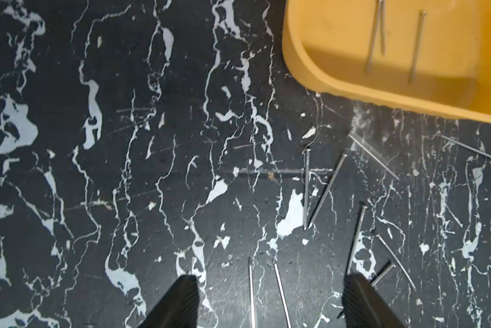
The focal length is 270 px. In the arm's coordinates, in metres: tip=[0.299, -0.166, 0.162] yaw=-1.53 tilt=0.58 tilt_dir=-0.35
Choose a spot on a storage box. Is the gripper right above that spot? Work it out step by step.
Storage box: at (419, 103)
Where the gripper would land: (232, 207)
Error right in the image ≈ 0.138 m
Error up in the image ≈ 0.080 m
Image right, in the arm's axes = (cos(yaw), sin(yaw)) = (cos(-1.53), sin(-1.53)) = (0.041, -0.999)
Image up, in the arm's axes = (-sin(yaw), cos(yaw)) = (0.999, 0.041)
Move = error right × image right + error up × image up = 0.138 × (0.041, -0.999) + 0.080 × (0.999, 0.041) = (0.086, -0.135) m
Target = tip + move = (0.299, -0.166) + (0.086, -0.135) = (0.385, -0.301) m
Length of the move = √(0.086² + (-0.135)²) = 0.160 m
Lined up (within 0.02 m)? 0.160 ≥ 0.02, so no
